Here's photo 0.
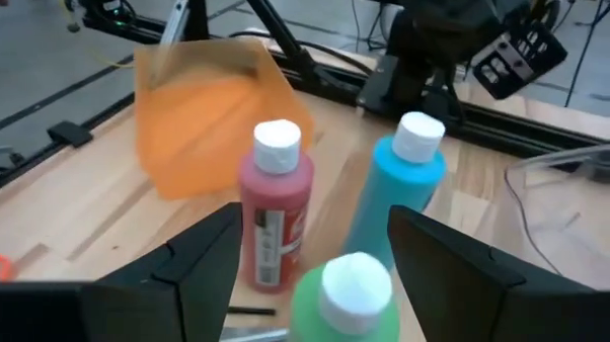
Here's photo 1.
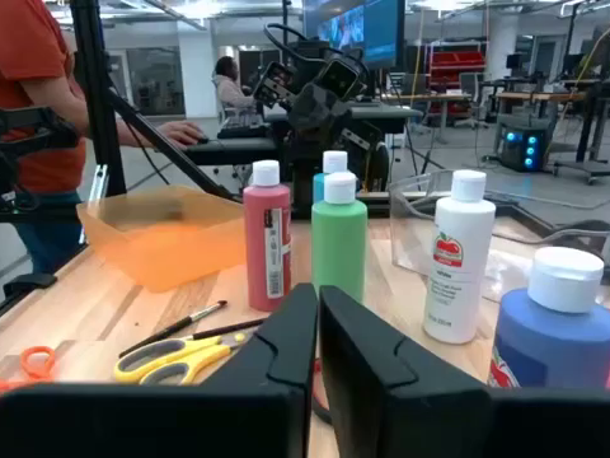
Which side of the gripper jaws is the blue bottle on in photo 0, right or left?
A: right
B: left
A
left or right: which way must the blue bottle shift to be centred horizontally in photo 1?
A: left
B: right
A
